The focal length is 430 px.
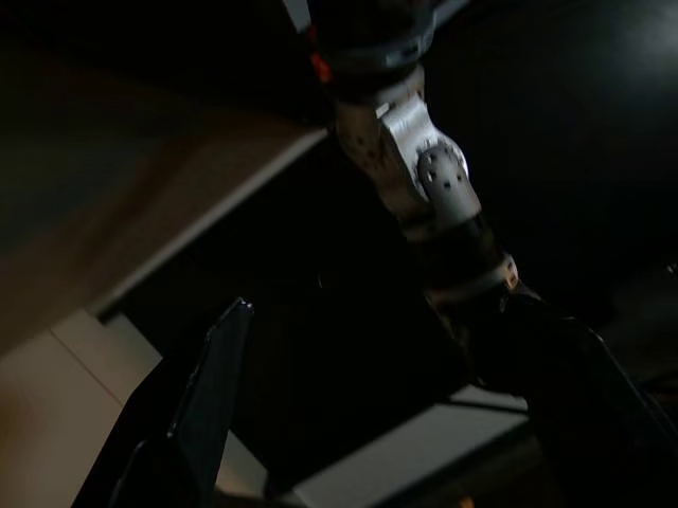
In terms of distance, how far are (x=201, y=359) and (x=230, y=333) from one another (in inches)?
0.72

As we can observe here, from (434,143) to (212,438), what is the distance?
0.760 ft

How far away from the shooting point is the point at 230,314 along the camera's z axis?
0.10 m

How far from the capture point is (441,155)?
10.73 inches

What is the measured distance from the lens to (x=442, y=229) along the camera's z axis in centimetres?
27.7

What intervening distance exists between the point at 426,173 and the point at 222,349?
8.11 inches

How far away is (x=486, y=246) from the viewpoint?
0.28 meters

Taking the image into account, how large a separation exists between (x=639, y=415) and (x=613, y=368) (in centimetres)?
1.0

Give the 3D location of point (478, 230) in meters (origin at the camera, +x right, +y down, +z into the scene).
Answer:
(0.085, -0.014, 0.276)

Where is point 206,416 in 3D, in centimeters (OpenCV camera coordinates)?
(-2.7, 3.1, 8.1)

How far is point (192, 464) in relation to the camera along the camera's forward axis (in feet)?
0.24

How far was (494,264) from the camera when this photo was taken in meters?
0.28

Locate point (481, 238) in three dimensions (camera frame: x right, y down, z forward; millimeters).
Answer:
(87, -8, 277)

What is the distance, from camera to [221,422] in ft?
0.30

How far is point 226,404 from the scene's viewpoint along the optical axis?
9.6 cm

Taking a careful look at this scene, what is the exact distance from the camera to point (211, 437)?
0.280 feet

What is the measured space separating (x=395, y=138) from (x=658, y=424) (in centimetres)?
22.3
